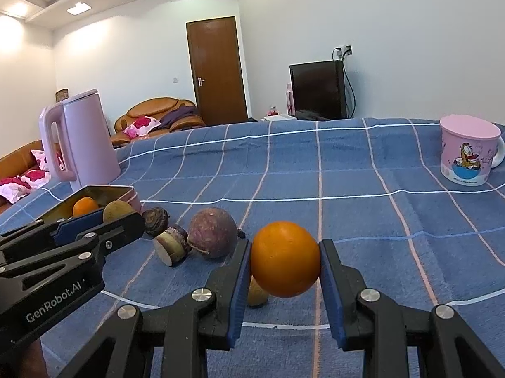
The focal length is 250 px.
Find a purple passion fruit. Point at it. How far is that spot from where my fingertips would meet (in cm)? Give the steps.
Where the fingertips would meet: at (284, 250), depth ≈ 12.9 cm
Purple passion fruit: at (213, 233), depth ≈ 21.6 cm
Ahead = object depth - fingertip depth = 21.6 - 12.9 = 8.7 cm
Right of the fingertips ≈ -6.3 cm
Down from the fingertips ≈ 1.0 cm
Distance = sqrt(ahead^2 + right^2 + down^2) = sqrt(8.7^2 + (-6.3)^2 + 1.0^2) = 10.8 cm
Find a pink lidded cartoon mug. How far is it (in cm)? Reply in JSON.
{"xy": [470, 151], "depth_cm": 27.9}
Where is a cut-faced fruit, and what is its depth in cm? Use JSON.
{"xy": [173, 245], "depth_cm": 22.1}
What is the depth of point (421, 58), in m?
1.04
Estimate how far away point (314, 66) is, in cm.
174.8
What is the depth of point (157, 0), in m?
3.17
